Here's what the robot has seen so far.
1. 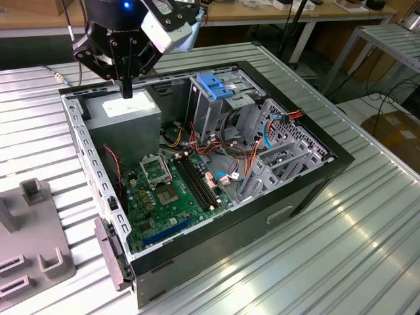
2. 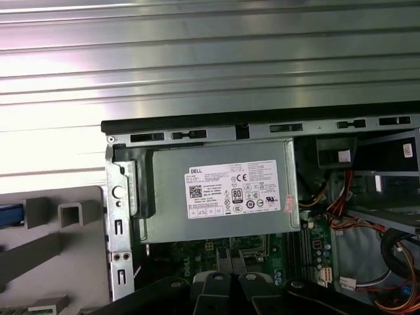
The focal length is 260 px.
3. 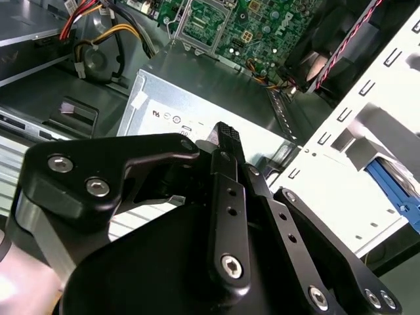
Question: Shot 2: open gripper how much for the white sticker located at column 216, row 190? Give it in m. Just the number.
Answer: 0.042

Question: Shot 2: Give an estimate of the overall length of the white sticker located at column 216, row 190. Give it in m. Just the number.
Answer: 0.077

